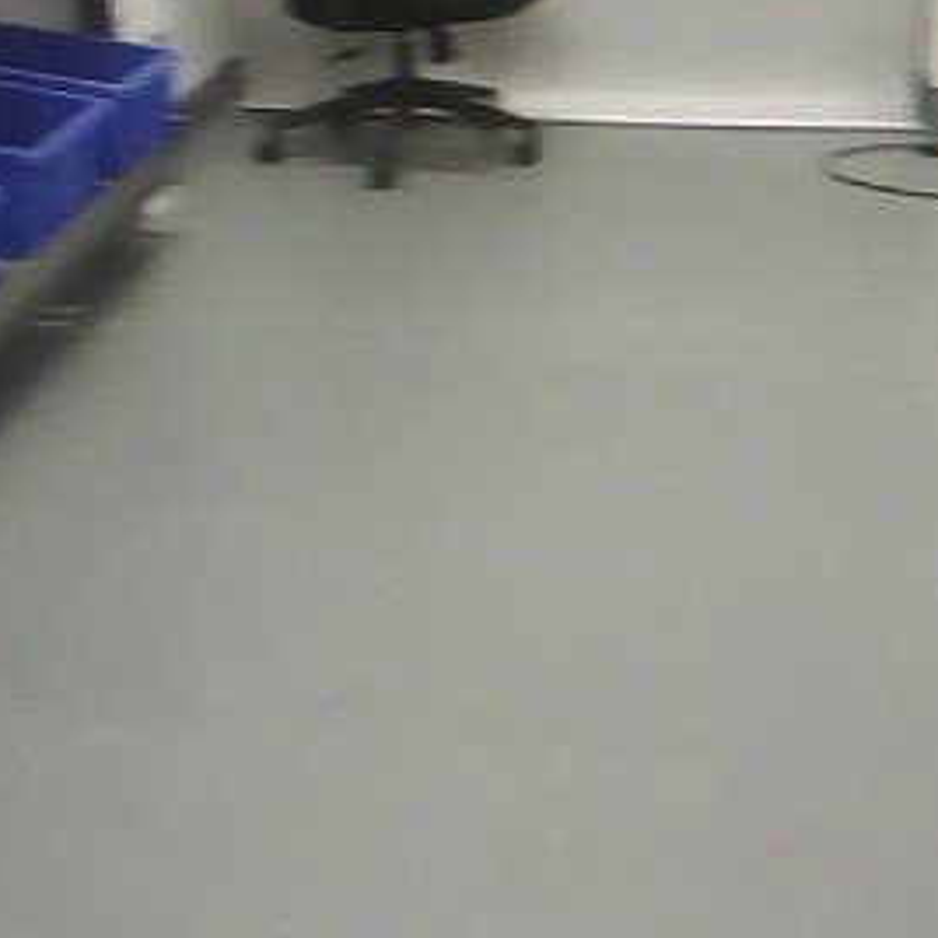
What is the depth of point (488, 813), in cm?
162.8
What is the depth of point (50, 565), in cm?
213.8
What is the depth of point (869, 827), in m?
1.599
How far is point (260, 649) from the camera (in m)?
1.931
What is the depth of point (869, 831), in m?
1.597
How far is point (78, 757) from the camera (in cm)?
169.3
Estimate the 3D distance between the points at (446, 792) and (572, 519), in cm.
62.1
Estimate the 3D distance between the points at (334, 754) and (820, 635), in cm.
54.7
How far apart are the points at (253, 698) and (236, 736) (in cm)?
6.4
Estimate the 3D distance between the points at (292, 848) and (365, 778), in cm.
13.9
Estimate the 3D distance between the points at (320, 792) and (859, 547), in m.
0.751
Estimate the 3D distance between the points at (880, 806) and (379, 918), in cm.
48.4
